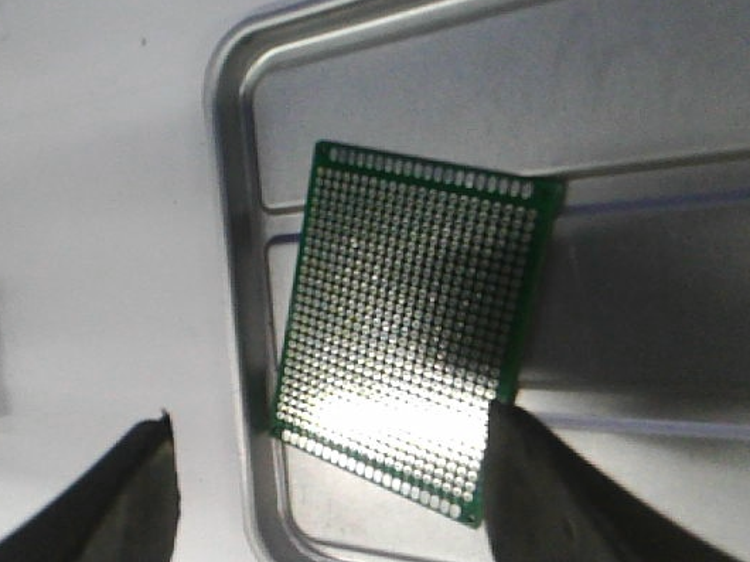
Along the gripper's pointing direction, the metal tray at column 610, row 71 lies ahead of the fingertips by 2 inches.
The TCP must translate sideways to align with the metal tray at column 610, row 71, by 2 inches right.
